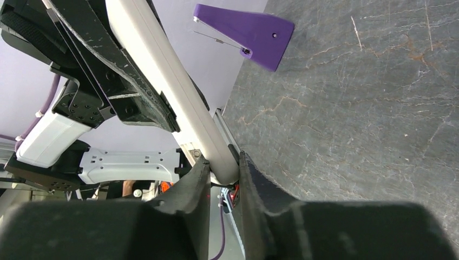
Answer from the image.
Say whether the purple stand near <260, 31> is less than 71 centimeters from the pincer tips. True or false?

True

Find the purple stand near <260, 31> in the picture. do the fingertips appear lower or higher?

Lower

